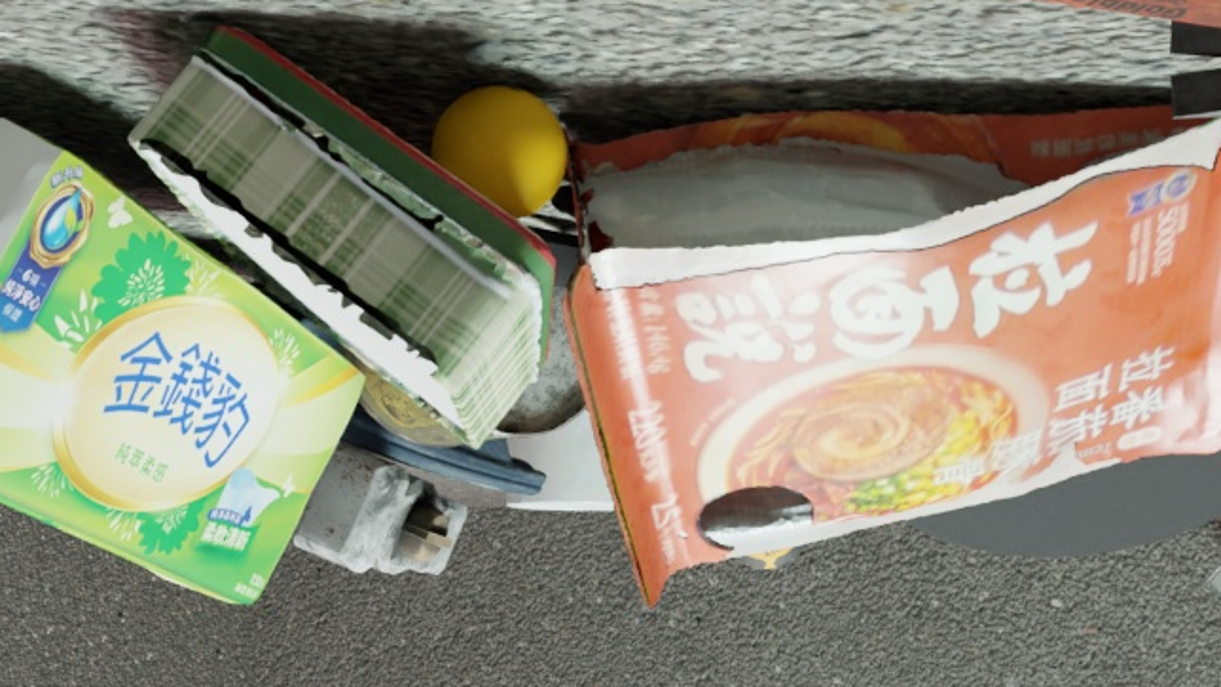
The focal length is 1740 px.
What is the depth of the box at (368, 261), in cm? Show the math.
Edge pixels: (161, 94), (530, 388)
Physical size: about 15.0 cm
Size in pixels = sqrt((530 - 161)^2 + (388 - 94)^2) = 472 px
Distance from the camera = focal length * physical size / size in pixels = 1740 * 15.0 / 472 = 55.3 cm
